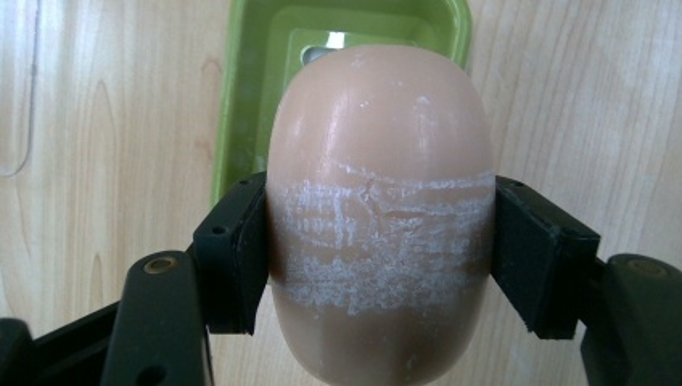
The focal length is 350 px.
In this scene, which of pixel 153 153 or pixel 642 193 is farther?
pixel 153 153

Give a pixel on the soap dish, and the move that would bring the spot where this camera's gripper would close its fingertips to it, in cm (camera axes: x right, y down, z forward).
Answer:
[256,71], offset (-4.5, -5.3, 3.5)

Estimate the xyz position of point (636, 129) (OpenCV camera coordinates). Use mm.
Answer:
(126, -27, 148)

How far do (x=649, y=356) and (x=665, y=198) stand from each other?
0.476 ft

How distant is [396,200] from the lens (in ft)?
0.213

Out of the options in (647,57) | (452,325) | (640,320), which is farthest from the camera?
(647,57)

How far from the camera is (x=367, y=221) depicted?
0.215ft

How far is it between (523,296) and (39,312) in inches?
10.21

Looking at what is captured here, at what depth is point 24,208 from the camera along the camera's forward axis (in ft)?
0.653

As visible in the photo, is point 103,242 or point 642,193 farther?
point 103,242

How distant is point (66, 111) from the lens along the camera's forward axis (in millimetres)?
189

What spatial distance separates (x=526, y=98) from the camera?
0.503ft

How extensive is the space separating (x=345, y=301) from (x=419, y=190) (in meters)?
0.026

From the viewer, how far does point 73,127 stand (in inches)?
7.45

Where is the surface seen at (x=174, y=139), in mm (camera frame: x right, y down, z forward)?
(-87, -28, 181)

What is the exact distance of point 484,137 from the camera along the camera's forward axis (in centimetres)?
7.4

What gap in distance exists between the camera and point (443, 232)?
0.068 meters

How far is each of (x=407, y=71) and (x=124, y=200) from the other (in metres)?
0.180
